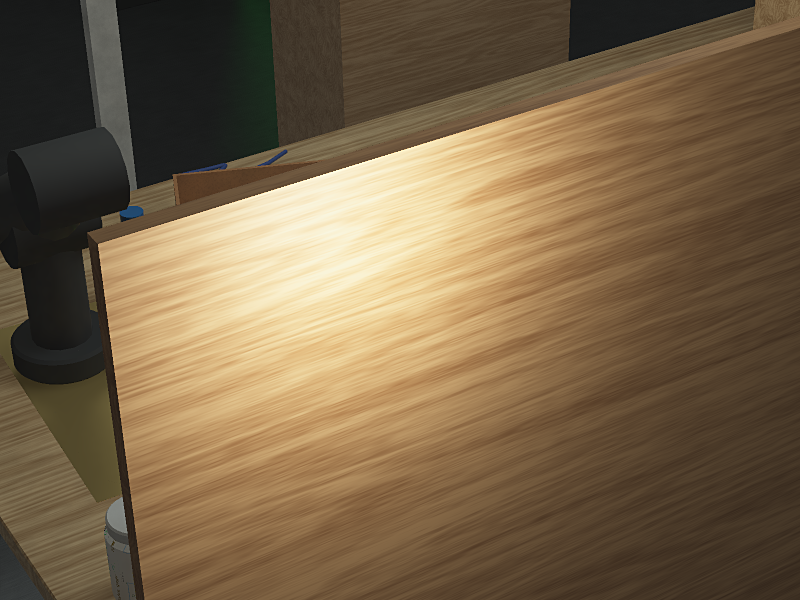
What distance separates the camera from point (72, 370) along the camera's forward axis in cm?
210.1

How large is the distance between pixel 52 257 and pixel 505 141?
2.588ft

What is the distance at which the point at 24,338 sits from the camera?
2.136 m

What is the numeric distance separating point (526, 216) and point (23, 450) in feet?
2.578

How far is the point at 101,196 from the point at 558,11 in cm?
186.5

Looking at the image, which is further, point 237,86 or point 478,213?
point 237,86

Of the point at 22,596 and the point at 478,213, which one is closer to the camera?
the point at 478,213

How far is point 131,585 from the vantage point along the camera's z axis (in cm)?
174.7

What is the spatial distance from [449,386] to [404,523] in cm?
14.2

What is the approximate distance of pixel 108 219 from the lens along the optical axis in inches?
96.56

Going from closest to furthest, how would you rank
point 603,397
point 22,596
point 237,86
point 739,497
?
point 603,397, point 739,497, point 22,596, point 237,86

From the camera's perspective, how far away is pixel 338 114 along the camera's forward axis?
11.243 feet

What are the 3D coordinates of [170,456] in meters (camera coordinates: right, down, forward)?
(-0.184, 0.125, 1.395)

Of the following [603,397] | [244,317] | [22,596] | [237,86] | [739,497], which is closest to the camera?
[244,317]

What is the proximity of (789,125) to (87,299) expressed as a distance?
0.909m

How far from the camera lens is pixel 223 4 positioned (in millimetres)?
5036

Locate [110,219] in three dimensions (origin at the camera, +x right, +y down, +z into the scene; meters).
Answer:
(-0.407, -0.113, 2.452)

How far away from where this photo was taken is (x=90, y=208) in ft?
6.247

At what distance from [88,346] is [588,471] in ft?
2.346

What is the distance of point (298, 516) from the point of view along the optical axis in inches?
59.20

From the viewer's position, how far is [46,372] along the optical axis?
2099mm

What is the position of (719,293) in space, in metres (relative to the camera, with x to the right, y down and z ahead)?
(0.307, -0.006, 1.674)
